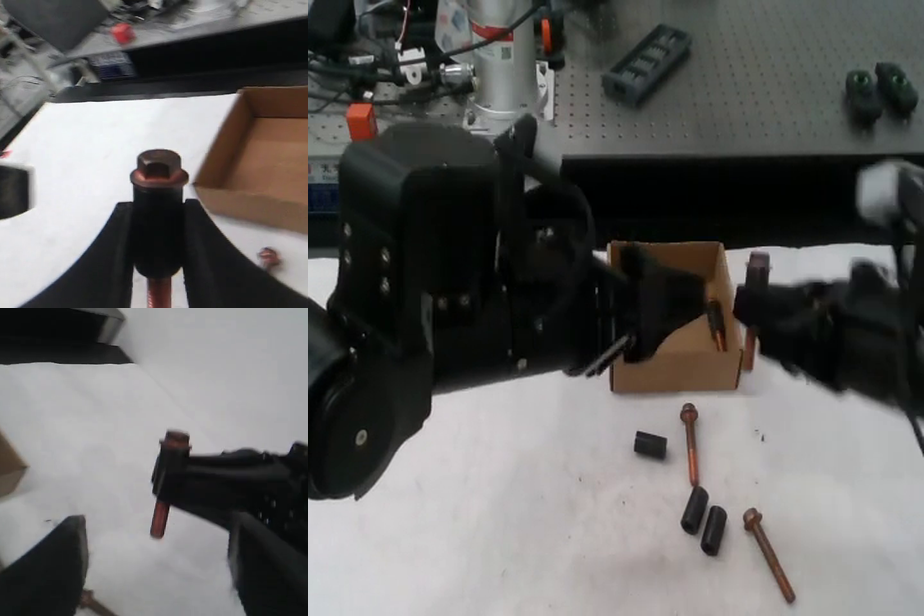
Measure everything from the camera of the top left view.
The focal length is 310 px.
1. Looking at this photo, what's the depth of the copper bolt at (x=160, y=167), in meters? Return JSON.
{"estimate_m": 0.099}
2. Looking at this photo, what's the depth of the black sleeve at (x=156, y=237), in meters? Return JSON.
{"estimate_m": 0.103}
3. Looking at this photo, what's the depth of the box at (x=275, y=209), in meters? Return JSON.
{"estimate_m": 0.284}
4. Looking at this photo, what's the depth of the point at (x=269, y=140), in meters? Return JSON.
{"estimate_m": 0.394}
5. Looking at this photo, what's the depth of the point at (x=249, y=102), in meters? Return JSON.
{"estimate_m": 0.411}
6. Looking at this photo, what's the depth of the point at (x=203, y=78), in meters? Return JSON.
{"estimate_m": 0.566}
